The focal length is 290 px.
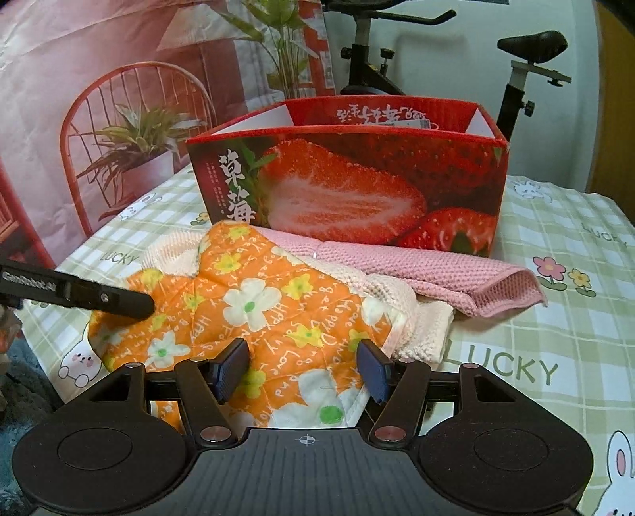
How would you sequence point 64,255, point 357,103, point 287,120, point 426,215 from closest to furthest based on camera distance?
point 426,215 < point 357,103 < point 287,120 < point 64,255

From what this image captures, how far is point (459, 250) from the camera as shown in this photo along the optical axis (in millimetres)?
222

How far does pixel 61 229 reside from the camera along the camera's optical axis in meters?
0.50

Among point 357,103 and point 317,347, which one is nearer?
point 317,347

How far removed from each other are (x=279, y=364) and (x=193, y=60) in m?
0.77

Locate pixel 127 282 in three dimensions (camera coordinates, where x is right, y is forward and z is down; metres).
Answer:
(-0.137, 0.202, 0.004)

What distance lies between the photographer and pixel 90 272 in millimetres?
359

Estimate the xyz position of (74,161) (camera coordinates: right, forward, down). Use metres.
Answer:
(-0.502, 0.463, -0.255)

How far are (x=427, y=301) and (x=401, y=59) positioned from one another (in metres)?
1.31

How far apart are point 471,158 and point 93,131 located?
69.5 centimetres

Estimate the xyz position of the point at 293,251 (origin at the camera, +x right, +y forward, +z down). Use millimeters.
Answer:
(-10, 263, -24)

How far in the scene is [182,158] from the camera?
2.196ft

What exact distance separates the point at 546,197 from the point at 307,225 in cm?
38.9

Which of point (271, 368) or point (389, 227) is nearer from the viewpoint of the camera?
point (271, 368)

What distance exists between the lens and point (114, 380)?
72mm

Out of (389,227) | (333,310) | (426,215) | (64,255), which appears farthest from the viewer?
(64,255)

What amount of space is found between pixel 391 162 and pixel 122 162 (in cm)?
62.7

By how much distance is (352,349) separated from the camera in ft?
0.47

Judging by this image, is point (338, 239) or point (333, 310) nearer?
point (333, 310)

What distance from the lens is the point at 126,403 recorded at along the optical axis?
0.06 m

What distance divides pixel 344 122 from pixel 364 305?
0.34m

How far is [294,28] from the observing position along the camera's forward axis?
2.303ft

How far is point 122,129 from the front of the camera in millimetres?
519
